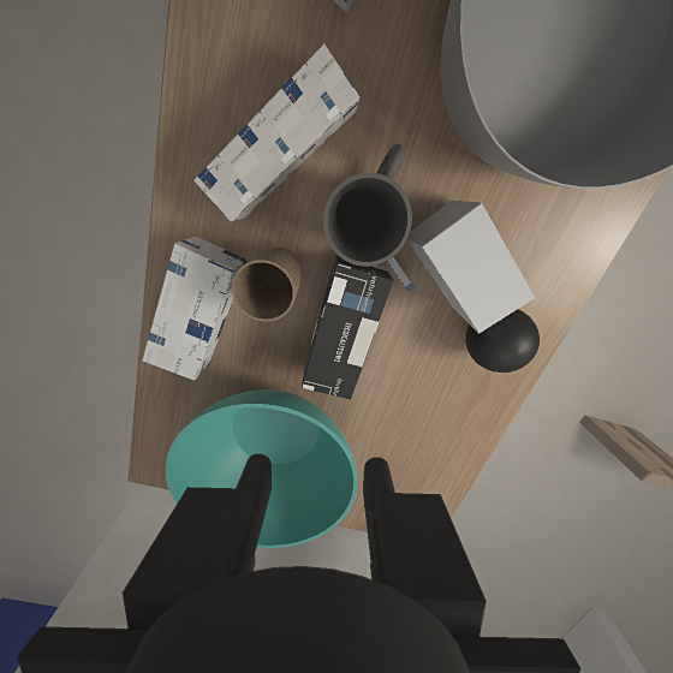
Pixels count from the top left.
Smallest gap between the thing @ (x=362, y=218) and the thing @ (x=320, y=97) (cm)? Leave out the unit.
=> 4.2
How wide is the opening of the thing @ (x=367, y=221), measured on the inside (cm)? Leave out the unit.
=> 6.5
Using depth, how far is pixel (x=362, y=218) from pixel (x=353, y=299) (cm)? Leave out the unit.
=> 9.5
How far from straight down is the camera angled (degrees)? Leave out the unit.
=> 23
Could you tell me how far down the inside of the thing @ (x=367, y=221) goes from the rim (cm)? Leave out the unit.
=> 9.1
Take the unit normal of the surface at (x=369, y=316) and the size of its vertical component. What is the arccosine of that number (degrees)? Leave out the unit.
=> 0
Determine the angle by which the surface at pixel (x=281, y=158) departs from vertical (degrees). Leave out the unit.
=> 90
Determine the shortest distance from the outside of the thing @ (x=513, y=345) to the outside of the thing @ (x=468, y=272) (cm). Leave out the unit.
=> 1.1
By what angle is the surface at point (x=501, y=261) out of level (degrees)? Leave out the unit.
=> 0
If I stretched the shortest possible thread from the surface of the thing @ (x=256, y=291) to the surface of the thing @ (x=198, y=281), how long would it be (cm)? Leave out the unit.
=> 1.0
